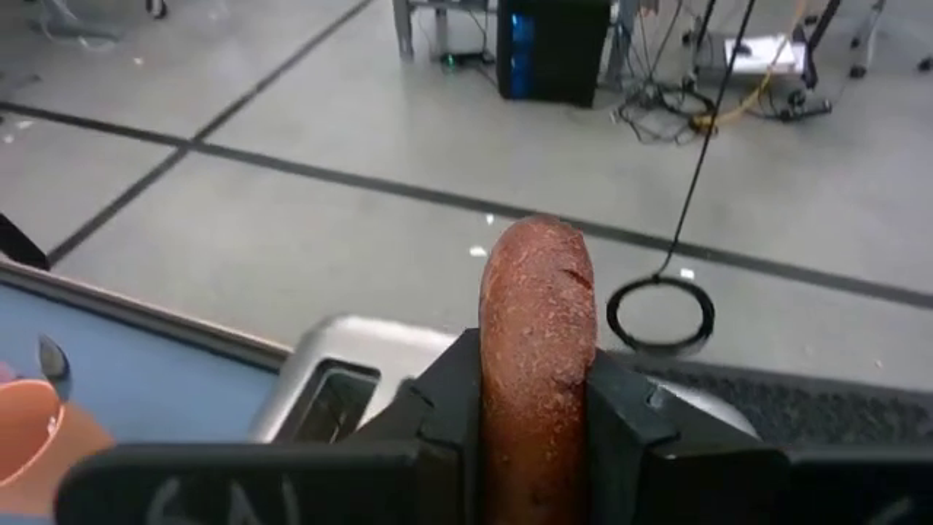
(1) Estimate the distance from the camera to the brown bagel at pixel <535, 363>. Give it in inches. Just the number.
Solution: 3
